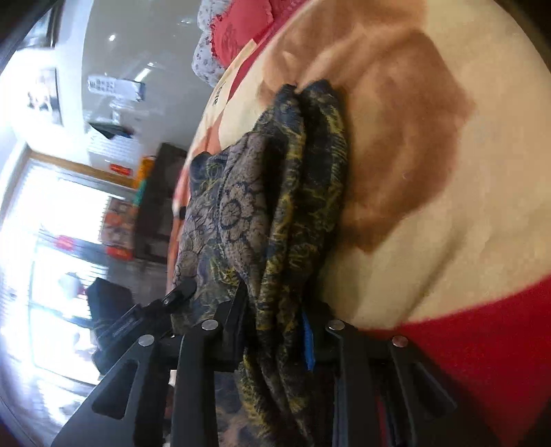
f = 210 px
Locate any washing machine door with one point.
not found
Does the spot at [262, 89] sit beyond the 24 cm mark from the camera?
nope
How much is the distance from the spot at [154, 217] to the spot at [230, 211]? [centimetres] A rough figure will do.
162 cm
